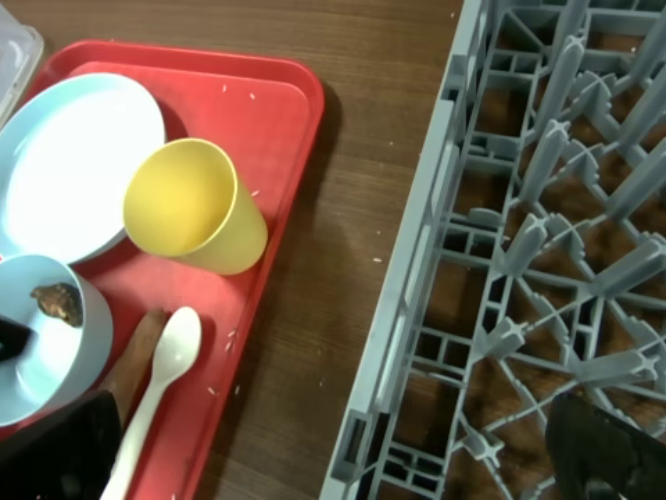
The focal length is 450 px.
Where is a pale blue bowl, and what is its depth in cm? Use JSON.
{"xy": [29, 384], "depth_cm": 34.1}
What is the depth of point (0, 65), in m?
0.431
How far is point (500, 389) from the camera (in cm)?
27.2
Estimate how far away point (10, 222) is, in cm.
39.1
